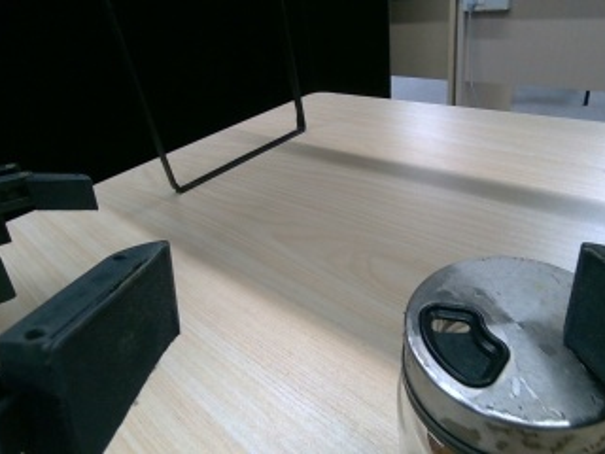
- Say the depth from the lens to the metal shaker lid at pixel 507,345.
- ~9.3 centimetres
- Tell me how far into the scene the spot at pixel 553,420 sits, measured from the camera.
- ~7.8 centimetres
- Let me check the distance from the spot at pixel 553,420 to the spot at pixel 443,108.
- ~53.8 centimetres
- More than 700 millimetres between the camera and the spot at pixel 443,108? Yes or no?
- No
